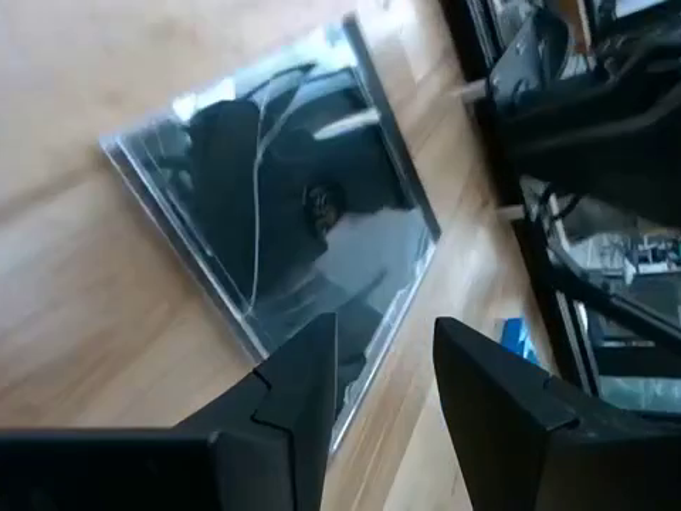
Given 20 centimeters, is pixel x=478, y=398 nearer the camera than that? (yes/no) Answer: Yes
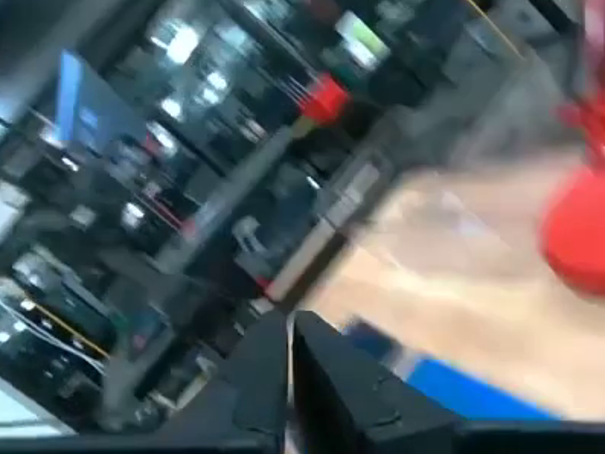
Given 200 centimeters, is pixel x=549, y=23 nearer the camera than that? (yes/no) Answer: No
